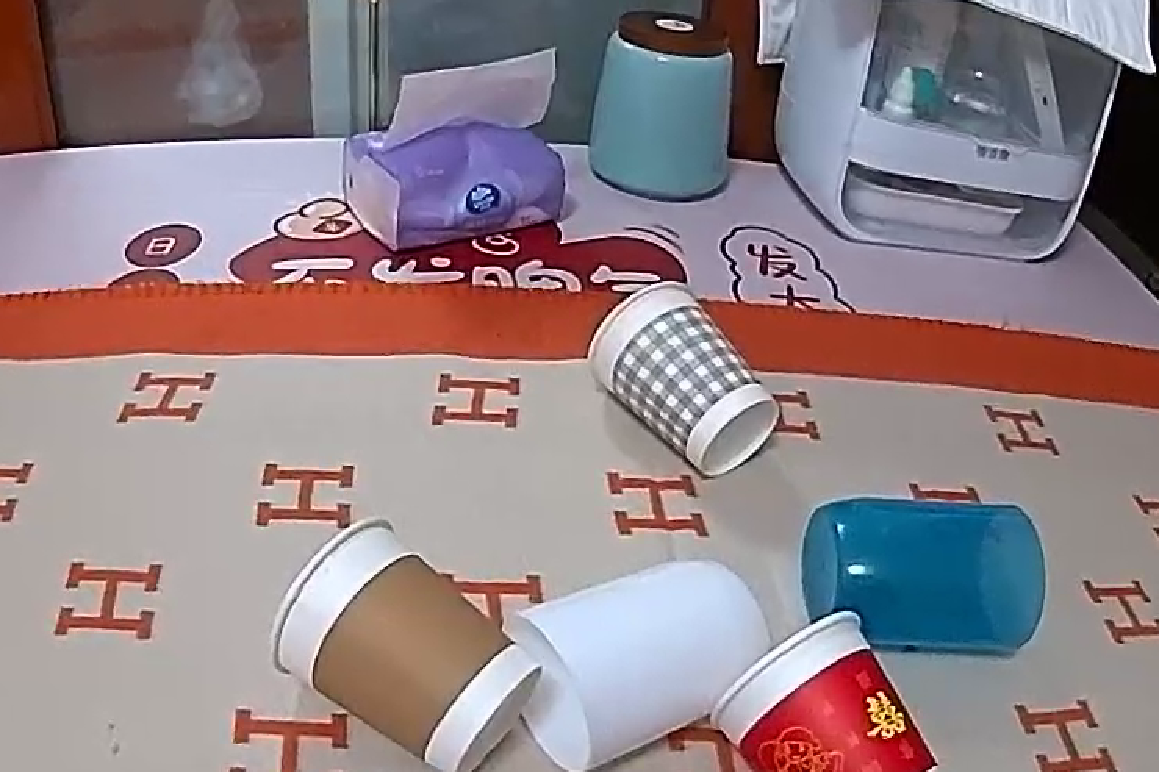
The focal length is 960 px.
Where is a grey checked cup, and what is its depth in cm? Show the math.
Location: (681, 380)
Endpoints: (618, 304), (745, 461)
Apparent size = sqrt((745 - 618)^2 + (461 - 304)^2) = 202 px
True size ≈ 10.4 cm
Depth = focal length * true size / apparent size = 960 * 10.4 / 202 = 49.4 cm
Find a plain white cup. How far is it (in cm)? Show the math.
Location: (642, 661)
Endpoints: (528, 701), (764, 617)
Apparent size = sqrt((764 - 528)^2 + (701 - 617)^2) = 251 px
True size ≈ 9.7 cm
Depth = focal length * true size / apparent size = 960 * 9.7 / 251 = 37.1 cm
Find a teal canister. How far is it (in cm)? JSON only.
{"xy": [660, 103], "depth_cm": 66.3}
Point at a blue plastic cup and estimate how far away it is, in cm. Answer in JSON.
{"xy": [923, 575], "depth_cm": 37.6}
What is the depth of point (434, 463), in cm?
48.6
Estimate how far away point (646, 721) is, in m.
0.34
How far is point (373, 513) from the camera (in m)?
0.46
